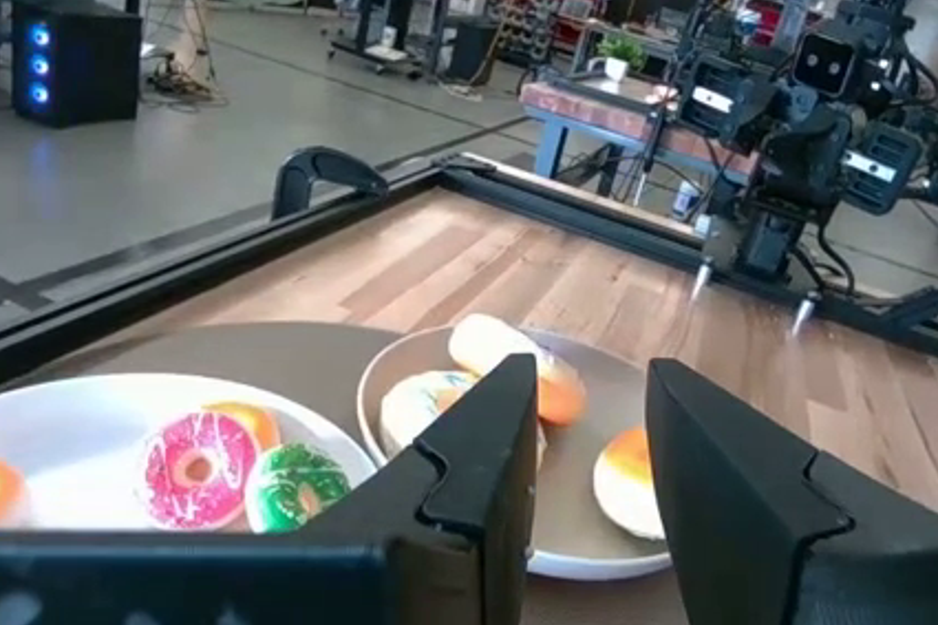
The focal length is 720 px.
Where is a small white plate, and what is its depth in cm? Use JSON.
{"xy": [62, 427], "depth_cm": 30.8}
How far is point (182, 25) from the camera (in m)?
5.14
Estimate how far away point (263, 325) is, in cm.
45.6
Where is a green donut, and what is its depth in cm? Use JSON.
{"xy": [299, 482], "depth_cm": 27.5}
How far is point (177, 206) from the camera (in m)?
2.91
